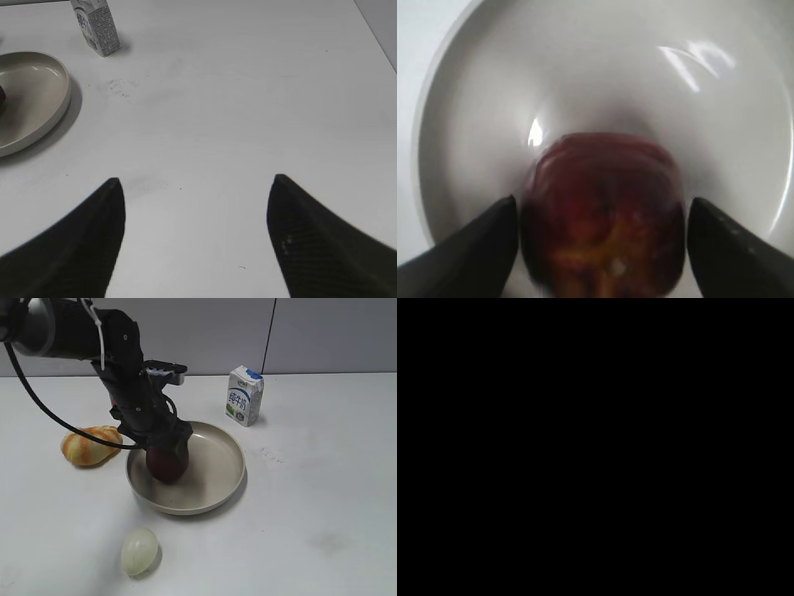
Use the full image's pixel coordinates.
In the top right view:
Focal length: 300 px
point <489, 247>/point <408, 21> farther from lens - point <408, 21>
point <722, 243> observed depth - 9.1 centimeters
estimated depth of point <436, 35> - 14.6 centimeters
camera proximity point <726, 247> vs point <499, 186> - point <726, 247>
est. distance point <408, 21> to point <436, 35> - 1.4 centimeters
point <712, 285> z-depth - 9.9 centimeters
